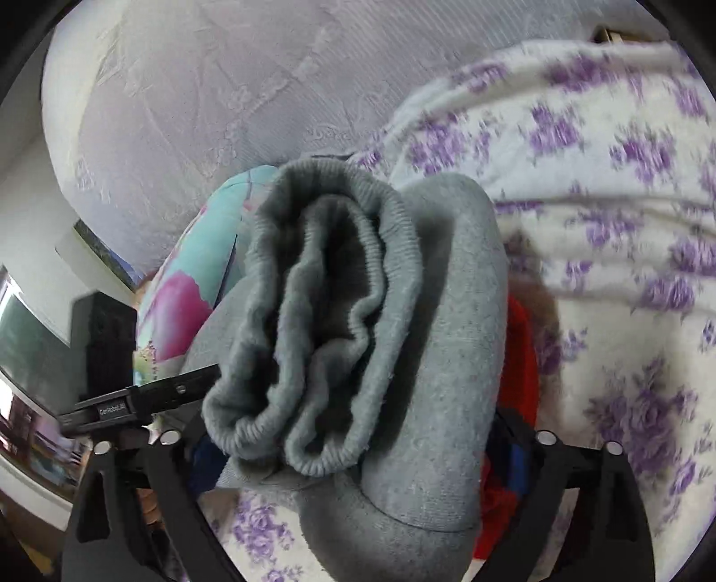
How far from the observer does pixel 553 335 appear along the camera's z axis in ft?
0.433

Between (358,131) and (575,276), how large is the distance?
1.023ft

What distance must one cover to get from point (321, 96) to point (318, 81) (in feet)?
0.075

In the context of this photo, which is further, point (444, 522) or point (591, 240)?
point (591, 240)

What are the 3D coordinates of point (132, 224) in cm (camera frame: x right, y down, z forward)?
(-70.4, -25.1, 61.4)

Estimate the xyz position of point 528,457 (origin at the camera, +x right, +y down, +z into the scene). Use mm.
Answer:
(51, 46, 63)

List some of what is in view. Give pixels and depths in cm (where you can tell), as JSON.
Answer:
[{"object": "floral quilt", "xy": [604, 188]}, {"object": "pale grey bedspread", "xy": [201, 99], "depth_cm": 29.4}]

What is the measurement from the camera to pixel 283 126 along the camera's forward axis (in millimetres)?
338

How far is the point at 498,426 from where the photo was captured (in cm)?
8.3

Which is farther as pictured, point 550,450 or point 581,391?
point 581,391

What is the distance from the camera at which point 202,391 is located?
148 millimetres

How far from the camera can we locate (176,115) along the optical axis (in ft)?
1.046

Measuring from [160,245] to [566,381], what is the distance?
97.3 centimetres

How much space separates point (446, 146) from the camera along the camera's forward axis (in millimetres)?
209

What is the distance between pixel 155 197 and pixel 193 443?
28.22 inches

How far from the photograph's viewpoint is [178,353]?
27.4 centimetres

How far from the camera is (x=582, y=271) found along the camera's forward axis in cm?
12.7

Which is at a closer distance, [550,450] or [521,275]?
[550,450]
